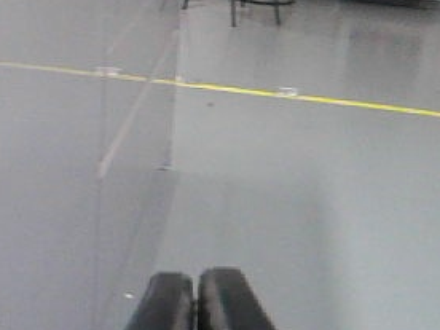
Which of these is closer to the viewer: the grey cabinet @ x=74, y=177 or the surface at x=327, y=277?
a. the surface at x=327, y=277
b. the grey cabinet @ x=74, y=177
b. the grey cabinet @ x=74, y=177

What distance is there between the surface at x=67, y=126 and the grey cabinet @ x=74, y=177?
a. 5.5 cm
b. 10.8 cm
b. 10.8 cm

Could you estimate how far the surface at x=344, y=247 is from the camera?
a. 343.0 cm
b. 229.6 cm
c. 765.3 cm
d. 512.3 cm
b. 229.6 cm

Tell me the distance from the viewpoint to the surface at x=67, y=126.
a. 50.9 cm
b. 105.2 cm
b. 105.2 cm

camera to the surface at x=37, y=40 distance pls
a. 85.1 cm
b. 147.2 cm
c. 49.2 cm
a. 85.1 cm

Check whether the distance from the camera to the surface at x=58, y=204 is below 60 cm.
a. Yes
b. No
b. No

